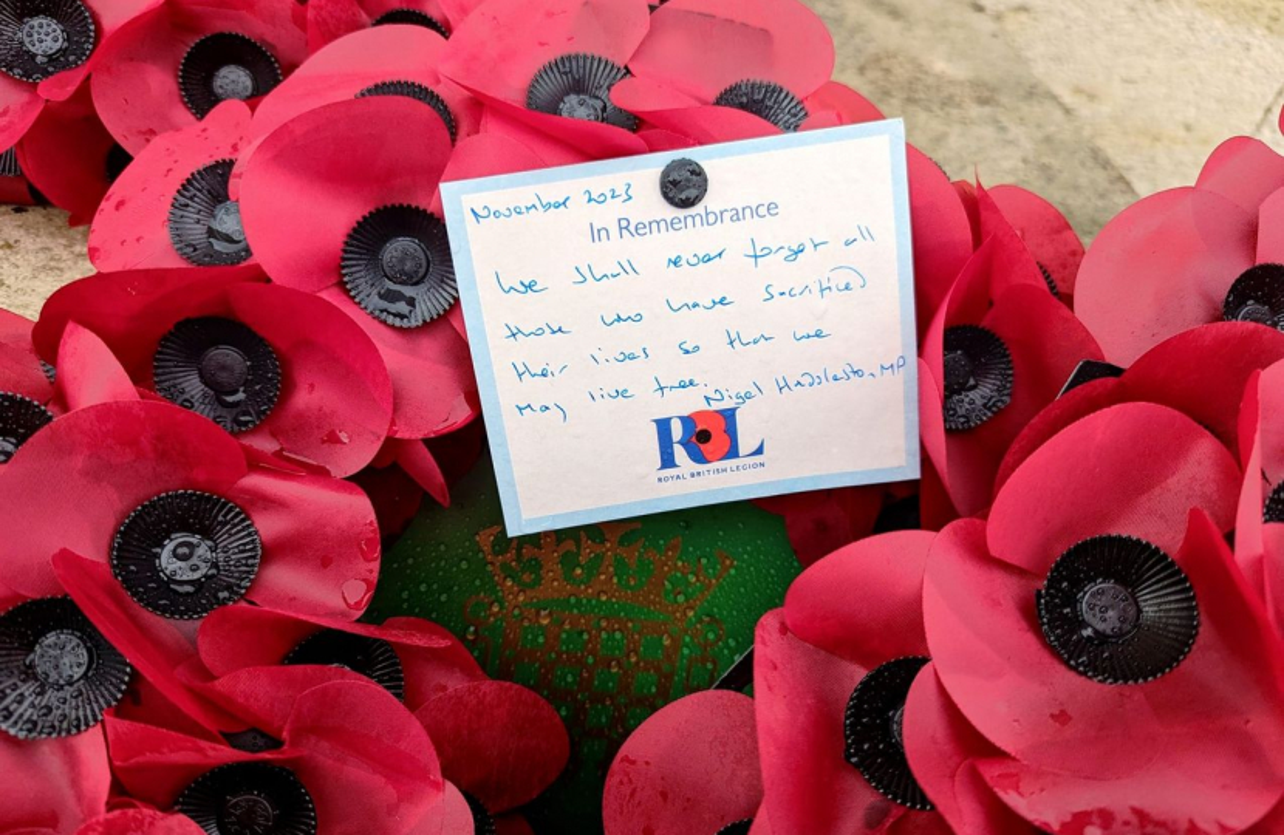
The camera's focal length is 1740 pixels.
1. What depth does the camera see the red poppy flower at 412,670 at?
40.0cm
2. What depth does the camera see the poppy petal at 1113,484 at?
37.2cm
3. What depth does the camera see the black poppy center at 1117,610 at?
36.2cm
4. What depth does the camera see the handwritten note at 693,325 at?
41.2cm
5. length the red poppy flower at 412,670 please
8.7cm
